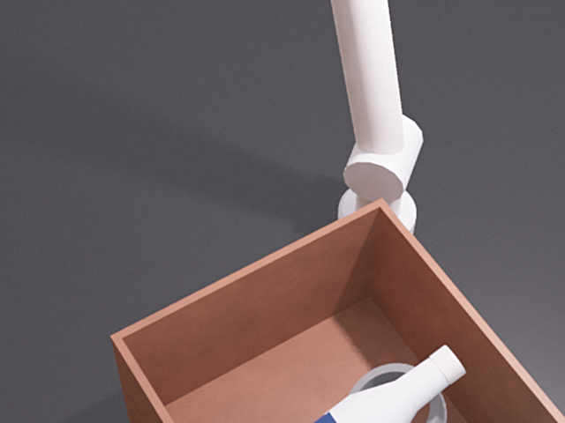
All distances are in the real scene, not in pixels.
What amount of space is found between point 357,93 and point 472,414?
0.342m

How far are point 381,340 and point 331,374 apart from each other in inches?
2.70

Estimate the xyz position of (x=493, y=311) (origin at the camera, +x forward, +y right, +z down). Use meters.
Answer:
(1.313, 0.229, 0.109)

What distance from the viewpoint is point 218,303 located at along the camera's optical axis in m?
1.148

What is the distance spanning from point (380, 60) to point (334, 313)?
30.4 centimetres

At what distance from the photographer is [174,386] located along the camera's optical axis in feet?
4.005

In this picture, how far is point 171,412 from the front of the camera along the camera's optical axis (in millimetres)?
1236

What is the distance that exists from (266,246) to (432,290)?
0.854 ft

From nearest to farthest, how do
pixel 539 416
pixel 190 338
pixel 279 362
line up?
pixel 539 416 < pixel 190 338 < pixel 279 362

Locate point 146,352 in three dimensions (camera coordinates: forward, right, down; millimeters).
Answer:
(1139, -129, 133)

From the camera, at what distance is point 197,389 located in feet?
4.110

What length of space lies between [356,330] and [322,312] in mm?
43

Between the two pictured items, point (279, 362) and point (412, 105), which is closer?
point (279, 362)

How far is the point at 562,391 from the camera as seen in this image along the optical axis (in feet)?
4.119

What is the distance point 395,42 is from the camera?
1550 millimetres

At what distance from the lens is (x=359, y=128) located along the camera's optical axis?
1215 mm

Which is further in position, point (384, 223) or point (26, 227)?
point (26, 227)

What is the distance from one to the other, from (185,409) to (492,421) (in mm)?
311

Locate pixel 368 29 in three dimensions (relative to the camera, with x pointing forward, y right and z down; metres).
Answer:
(1.104, 0.079, -0.167)

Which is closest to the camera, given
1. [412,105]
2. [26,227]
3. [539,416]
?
[539,416]

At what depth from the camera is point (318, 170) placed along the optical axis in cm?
142.6

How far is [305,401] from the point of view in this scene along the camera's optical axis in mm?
1245

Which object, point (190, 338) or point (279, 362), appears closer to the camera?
point (190, 338)
